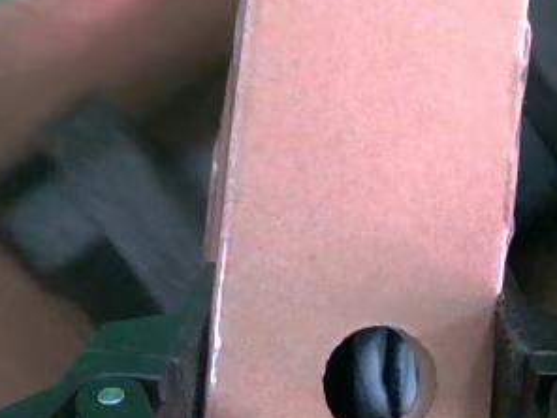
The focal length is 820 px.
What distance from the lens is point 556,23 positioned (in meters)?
0.427

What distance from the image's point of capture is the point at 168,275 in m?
0.427

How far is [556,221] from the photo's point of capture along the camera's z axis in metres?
0.485

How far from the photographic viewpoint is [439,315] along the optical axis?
5.54 inches

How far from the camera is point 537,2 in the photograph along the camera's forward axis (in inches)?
16.77

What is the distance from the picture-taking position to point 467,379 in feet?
0.459

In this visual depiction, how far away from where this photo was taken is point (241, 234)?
140mm

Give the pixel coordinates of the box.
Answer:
(369, 95)

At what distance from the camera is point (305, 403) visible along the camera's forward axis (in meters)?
0.138
